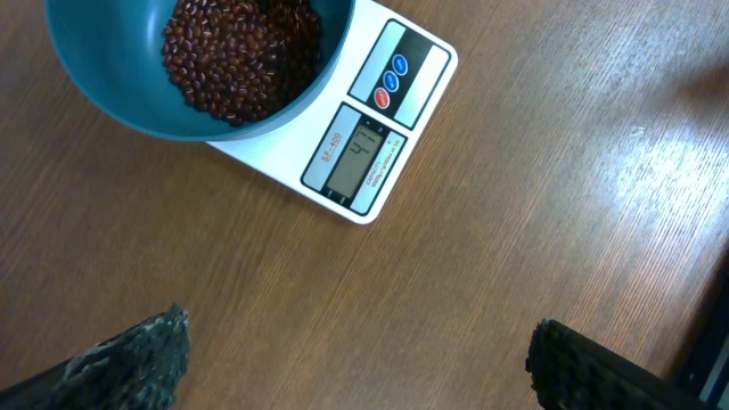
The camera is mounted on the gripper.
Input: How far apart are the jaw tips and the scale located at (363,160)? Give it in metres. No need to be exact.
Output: 0.19
